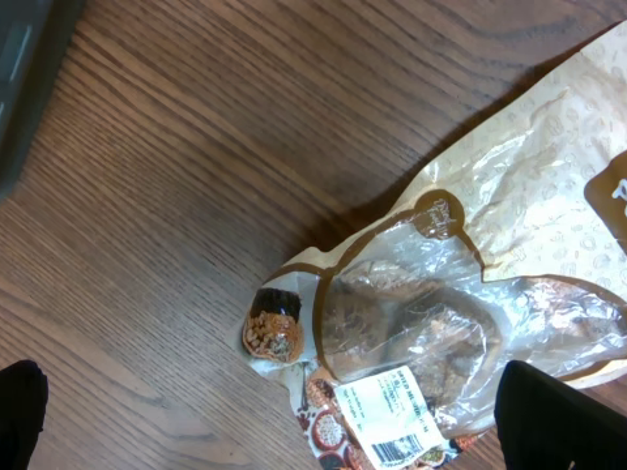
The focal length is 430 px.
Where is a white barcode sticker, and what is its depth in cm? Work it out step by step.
Pixel: (388, 418)
Edge pixels: (355, 434), (424, 401)
Size in pixels = √((424 − 355)² + (434 − 401)²) = 76 px
Physical size ≈ 3.8 cm
Distance = focal length × physical size / size in pixels = 430 × 3.8 / 76 = 21.5 cm
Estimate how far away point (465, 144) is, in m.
0.189
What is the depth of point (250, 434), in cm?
26.1
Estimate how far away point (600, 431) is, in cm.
6.4
